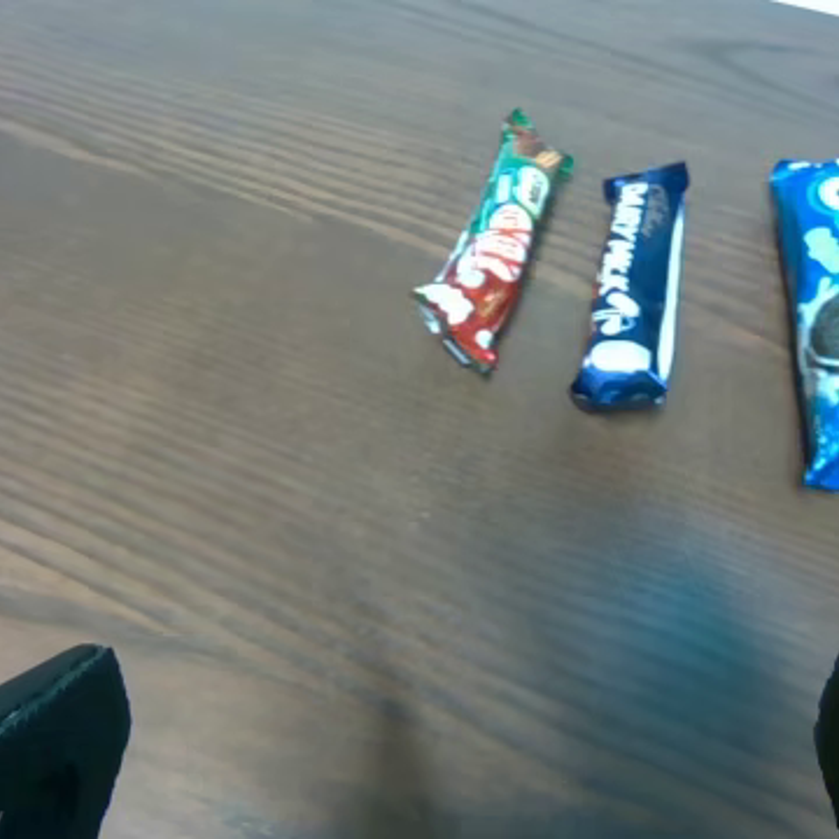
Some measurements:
Operator: would 5.9 inches of forward travel leave the gripper short of the green-and-red chocolate bar at pixel [469, 299]
True or false?
Robot: True
